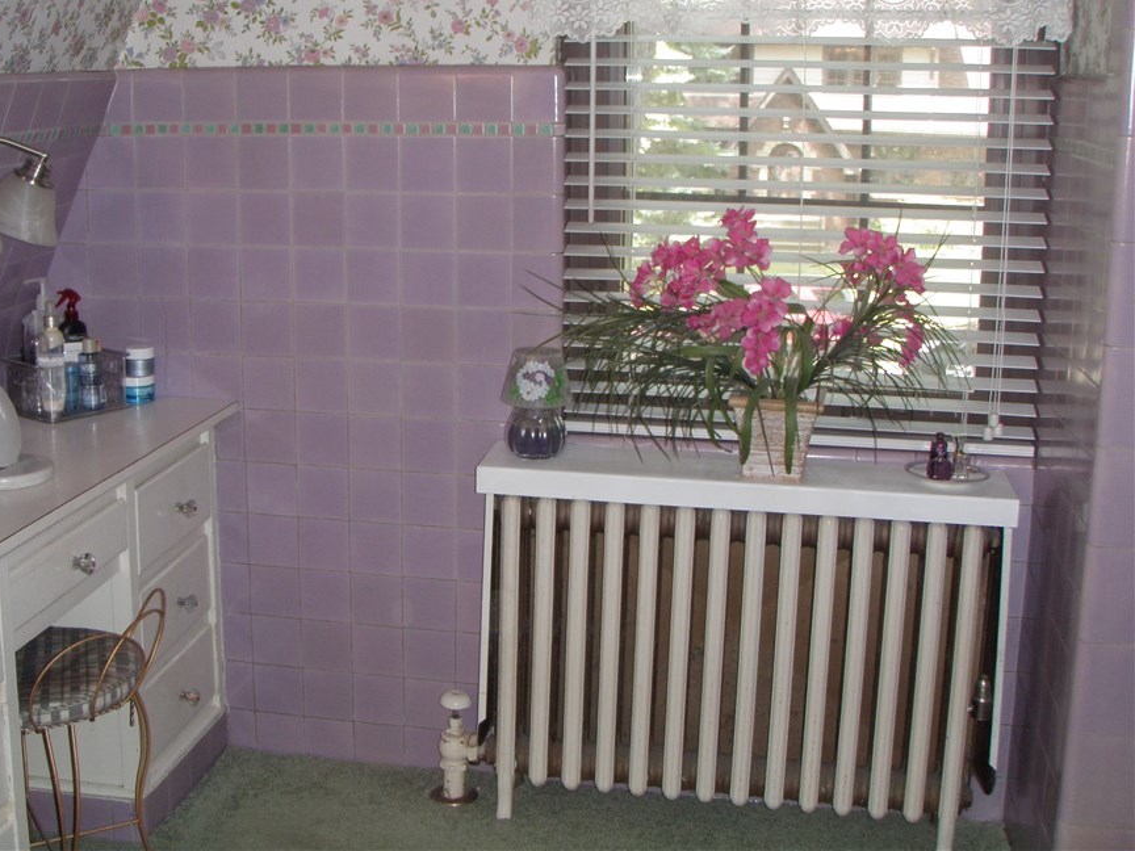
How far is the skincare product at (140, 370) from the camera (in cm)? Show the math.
Edges: (139, 343), (139, 405)
True size ≈ 12.4 cm
Size in pixels = 405 − 343 = 62 px
Focal length ≈ 1470 px
Distance = focal length × true size / size in pixels = 1470 × 12.4 / 62 = 294.0 cm
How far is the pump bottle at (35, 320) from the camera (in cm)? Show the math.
Edges: (39, 277), (31, 362)
True size ≈ 16.9 cm
Size in pixels = √((39 − 31)² + (362 − 277)²) = 85 px
Distance = focal length × true size / size in pixels = 1470 × 16.9 / 85 = 292.3 cm
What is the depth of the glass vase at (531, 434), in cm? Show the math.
Edges: (505, 434), (566, 434)
True size ≈ 11.5 cm
Size in pixels = 566 − 505 = 61 px
Distance = focal length × true size / size in pixels = 1470 × 11.5 / 61 = 277.1 cm
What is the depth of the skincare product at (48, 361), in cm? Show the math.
Edges: (46, 315), (55, 420)
True size ≈ 20.7 cm
Size in pixels = √((55 − 46)² + (420 − 315)²) = 105 px
Distance = focal length × true size / size in pixels = 1470 × 20.7 / 105 = 289.8 cm
